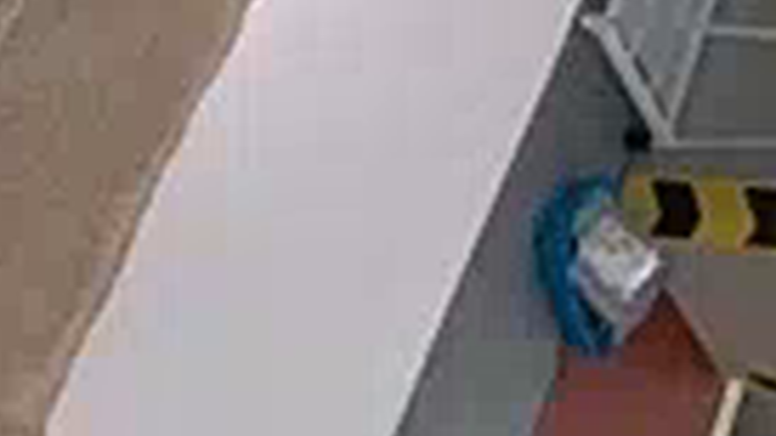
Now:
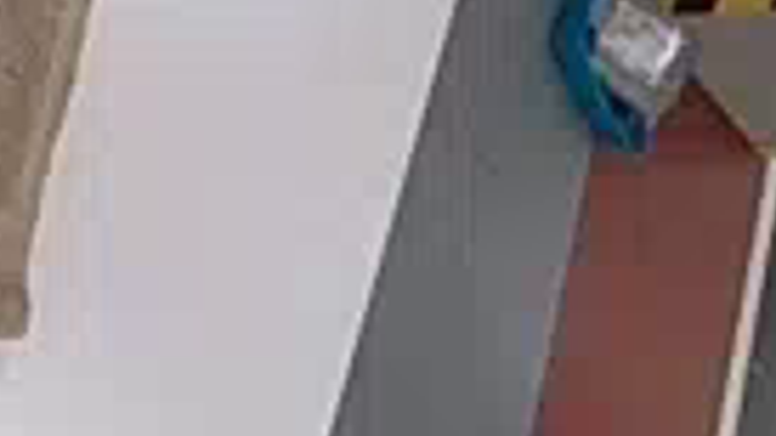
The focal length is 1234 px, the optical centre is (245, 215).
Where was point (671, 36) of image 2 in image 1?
[648, 256]
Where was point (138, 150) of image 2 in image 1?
[180, 399]
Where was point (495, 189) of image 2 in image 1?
[463, 378]
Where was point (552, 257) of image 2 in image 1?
out of view
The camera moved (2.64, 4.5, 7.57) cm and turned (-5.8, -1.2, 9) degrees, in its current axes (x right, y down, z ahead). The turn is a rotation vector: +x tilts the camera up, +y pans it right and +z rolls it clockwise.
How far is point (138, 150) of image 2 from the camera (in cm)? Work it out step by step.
In image 1: (180, 399)
Lens distortion: small
Corrected for the turn = (180, 399) rotated by (5.8, 1.2, -9) degrees = (226, 279)
Disparity in y = 279 - 150 = 129 px
Pixels from centre = 279 - 215 = 64 px
Depth = (focal length * move down - pixels from centre * move ahead) / disparity = (1234 * 4.5 - 64 * 7.57) / 129 = (5553 - 484.48) / 129 = 5068.52 / 129 = 39.3 cm
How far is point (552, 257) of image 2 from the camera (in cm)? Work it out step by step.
In image 1: out of view, so can't triangulate
Estimated depth: about 220.3 cm
